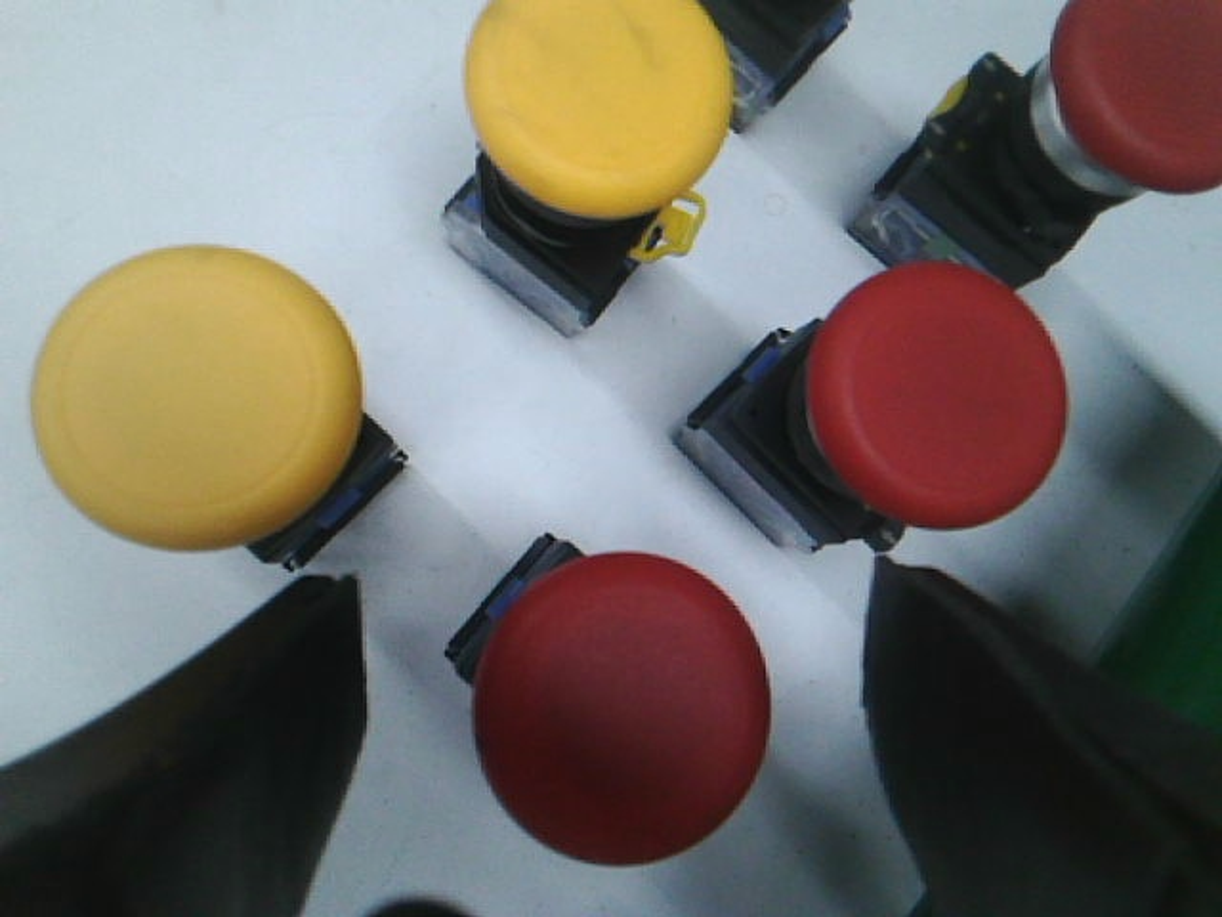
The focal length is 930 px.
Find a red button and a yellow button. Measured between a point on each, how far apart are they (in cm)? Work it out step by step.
Red button: pixel (621, 679), depth ~ 11.7 cm
Yellow button: pixel (197, 377), depth ~ 11.4 cm
Difference across the image ~ 6.4 cm
Depth difference = 11.7 - 11.4 = 0.3 cm
Distance = sqrt(difference across the image**2 + depth difference**2) = sqrt(6.4**2 + 0.3**2) = 6.4 cm
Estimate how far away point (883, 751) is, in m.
0.113
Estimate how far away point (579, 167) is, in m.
0.128
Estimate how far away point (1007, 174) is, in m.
0.170
